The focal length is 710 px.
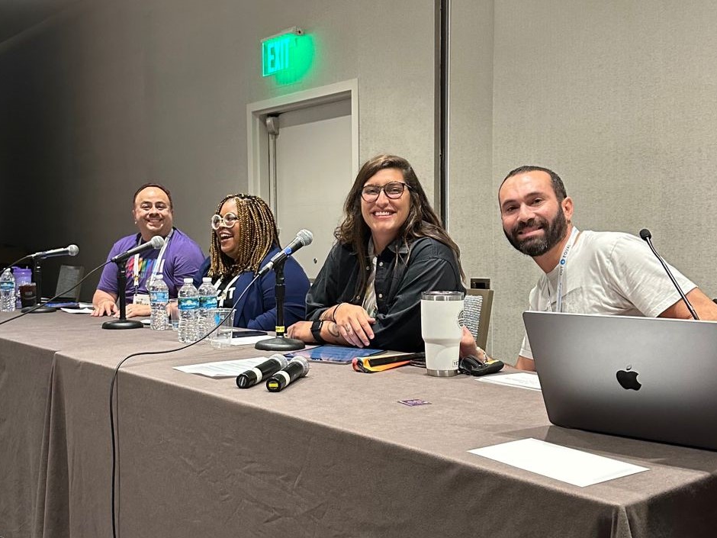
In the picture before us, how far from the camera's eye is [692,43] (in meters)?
2.54

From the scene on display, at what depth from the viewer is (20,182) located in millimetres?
6927

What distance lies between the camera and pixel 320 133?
3981 millimetres

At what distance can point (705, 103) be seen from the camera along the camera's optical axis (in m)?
2.51

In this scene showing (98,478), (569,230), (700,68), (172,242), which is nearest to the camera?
(98,478)

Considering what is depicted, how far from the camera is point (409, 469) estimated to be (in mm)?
929

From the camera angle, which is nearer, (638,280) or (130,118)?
(638,280)

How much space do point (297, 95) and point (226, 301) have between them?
1.67 metres

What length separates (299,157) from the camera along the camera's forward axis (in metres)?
4.12

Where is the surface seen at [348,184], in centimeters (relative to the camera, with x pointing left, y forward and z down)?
(5, 384, -46)

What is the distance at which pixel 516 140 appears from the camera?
3.14 metres

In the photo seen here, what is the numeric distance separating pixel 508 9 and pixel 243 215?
4.86 ft

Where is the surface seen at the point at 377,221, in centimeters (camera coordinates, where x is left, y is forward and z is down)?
(-5, 202, -13)

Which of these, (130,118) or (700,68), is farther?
(130,118)

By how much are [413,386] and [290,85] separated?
295 centimetres

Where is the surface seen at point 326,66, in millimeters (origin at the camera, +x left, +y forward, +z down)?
(173, 3783, -1076)

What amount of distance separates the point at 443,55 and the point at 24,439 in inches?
94.7

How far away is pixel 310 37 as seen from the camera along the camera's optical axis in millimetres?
3870

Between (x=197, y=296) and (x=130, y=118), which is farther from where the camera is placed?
(x=130, y=118)

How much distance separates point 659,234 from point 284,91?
7.26 feet

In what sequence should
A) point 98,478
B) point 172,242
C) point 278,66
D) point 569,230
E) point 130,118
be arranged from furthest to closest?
1. point 130,118
2. point 278,66
3. point 172,242
4. point 569,230
5. point 98,478

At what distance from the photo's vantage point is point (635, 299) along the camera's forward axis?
5.73ft

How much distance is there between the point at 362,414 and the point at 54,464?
0.96 m
